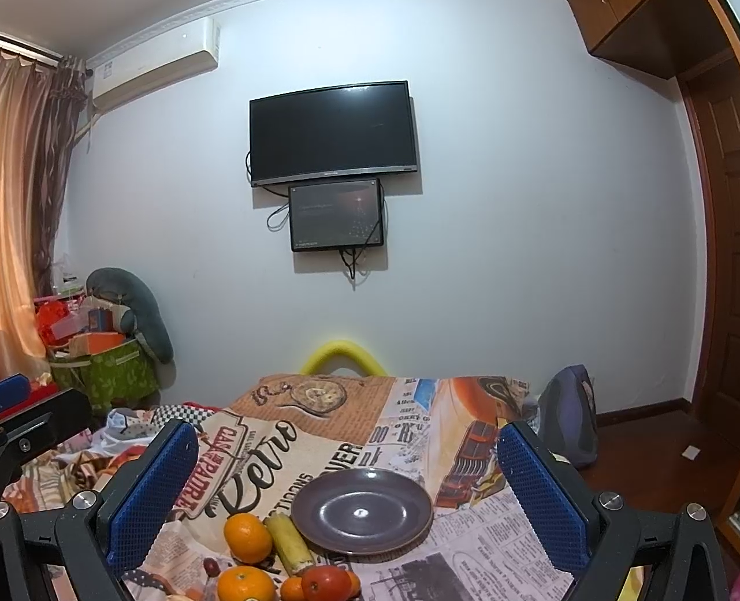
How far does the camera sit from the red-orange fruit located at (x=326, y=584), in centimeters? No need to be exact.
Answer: Roughly 26 centimeters.
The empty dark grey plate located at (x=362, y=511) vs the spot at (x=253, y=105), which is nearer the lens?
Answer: The empty dark grey plate located at (x=362, y=511).
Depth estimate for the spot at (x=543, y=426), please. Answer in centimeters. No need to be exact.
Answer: Roughly 137 centimeters.
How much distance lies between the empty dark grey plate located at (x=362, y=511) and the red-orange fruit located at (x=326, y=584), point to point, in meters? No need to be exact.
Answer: Roughly 0.19 meters.
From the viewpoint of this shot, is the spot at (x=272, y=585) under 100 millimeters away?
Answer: Nope.
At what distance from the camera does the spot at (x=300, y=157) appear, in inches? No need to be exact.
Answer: Roughly 57 inches.
